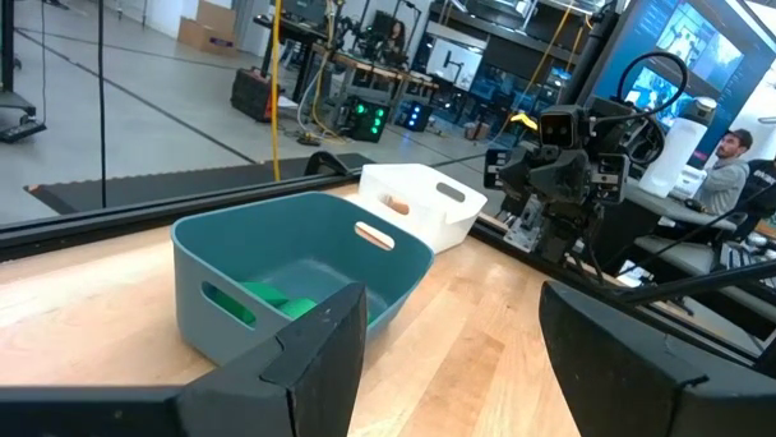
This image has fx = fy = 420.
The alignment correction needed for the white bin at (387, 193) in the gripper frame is 4.4 cm left and 8.2 cm down.
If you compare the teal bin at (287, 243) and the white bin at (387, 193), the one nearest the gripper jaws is the teal bin.
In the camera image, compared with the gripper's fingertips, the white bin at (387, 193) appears higher.
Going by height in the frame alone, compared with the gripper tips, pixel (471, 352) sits lower.
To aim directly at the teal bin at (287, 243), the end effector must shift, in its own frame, down.
